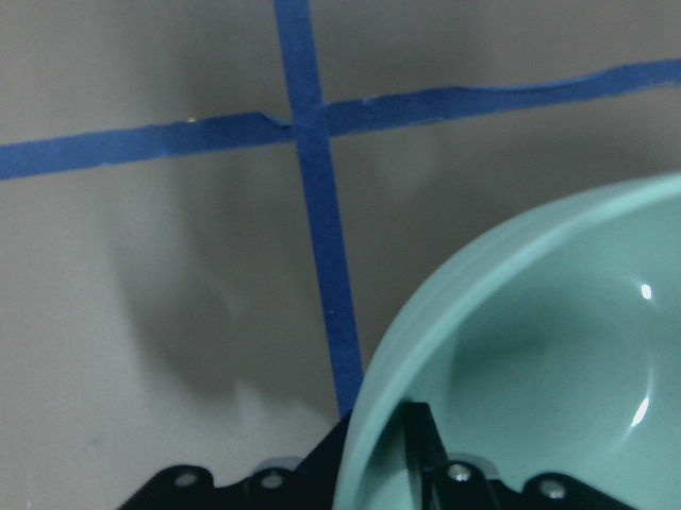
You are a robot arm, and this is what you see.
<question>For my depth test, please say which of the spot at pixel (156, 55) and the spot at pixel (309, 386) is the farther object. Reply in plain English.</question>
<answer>Seen from the camera, of the spot at pixel (156, 55) and the spot at pixel (309, 386) the further one is the spot at pixel (309, 386).</answer>
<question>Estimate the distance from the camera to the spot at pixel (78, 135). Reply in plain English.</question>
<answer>Along the camera's viewing axis, the spot at pixel (78, 135) is 0.144 metres out.</answer>
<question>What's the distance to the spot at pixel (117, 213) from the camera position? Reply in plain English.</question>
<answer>The camera is separated from the spot at pixel (117, 213) by 0.149 metres.</answer>
